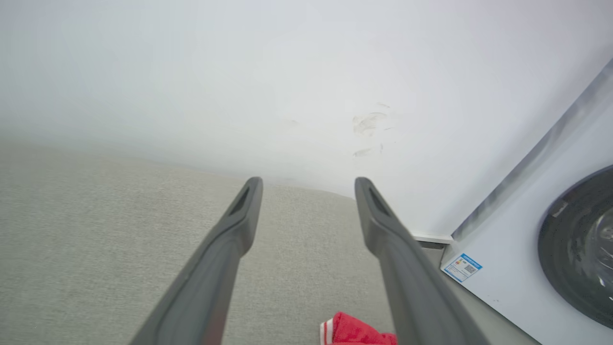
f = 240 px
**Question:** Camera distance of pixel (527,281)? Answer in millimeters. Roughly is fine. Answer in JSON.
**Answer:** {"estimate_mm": 692}

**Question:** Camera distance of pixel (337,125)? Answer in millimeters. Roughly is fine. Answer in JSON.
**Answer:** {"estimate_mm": 594}

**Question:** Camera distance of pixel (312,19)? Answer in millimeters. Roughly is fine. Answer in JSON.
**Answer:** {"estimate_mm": 455}

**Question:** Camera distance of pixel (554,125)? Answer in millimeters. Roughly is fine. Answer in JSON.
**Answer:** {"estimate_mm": 645}

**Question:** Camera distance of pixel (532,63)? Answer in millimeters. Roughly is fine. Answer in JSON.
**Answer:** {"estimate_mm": 534}

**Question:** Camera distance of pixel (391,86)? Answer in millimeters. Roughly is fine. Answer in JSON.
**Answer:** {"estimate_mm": 546}

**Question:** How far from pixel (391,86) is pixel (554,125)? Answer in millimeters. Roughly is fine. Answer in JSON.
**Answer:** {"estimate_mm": 537}

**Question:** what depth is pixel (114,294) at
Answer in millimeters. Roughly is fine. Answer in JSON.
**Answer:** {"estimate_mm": 242}

